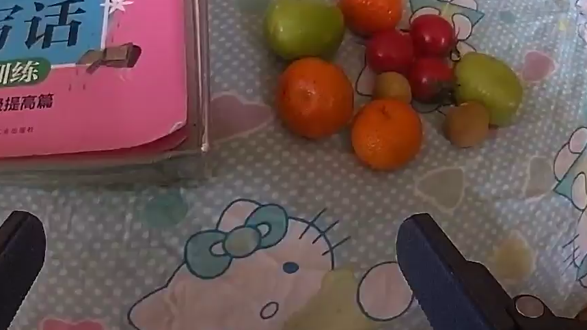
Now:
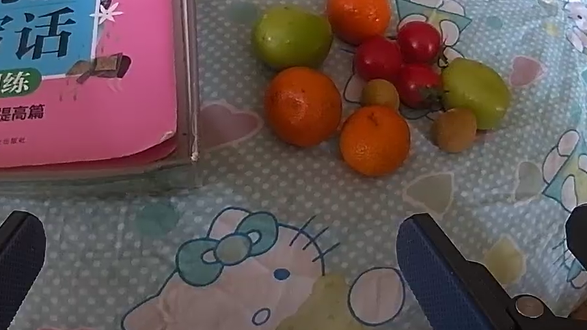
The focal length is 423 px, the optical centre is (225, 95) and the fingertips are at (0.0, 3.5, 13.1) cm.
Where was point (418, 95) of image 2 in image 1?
[430, 88]
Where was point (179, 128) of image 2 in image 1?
[189, 119]
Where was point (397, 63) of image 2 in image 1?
[409, 56]
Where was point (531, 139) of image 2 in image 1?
[543, 135]
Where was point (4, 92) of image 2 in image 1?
[13, 81]
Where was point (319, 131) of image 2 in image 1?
[331, 123]
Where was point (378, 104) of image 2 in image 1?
[390, 97]
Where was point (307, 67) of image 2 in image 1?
[319, 59]
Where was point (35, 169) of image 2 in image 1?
[43, 158]
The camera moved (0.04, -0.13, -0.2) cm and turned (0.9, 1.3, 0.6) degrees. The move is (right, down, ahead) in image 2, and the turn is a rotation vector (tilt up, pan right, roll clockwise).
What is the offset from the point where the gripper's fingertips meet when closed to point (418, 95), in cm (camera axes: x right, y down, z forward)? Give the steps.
Same point in image 1: (430, 88)
Lens distortion: too large to triangulate
Depth ≈ 23.7 cm
Right of the camera ≈ 11.7 cm
Down from the camera ≈ 0.0 cm
From the fingertips = (right, down, depth) - fingertips = (11.7, 0.0, 23.7) - (0.0, 3.5, 13.1) = (11.7, -3.5, 10.6) cm
If I closed now, would that point be between the fingertips? no
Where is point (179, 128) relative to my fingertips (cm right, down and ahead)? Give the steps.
Same point in image 1: (189, 119)
Lens distortion: small
With the camera's turn undone = (189, 119) rotated by (-0.9, -1.3, -0.6) degrees = (180, 126)
Parallax in y = 126 - 128 = -2 px, too small to triangulate
Depth ≈ 20.0 cm
Right of the camera = (x - centre x) * depth / focal length = (179 - 225) * 20.0 / 423 = -2.2 cm
Down from the camera = (y - centre y) * depth / focal length = (128 - 95) * 20.0 / 423 = 1.6 cm
From the fingertips = (right, down, depth) - fingertips = (-2.2, 1.6, 20.0) - (0.0, 3.5, 13.1) = (-2.2, -1.9, 6.9) cm
If I closed now, would that point be between the fingertips? no
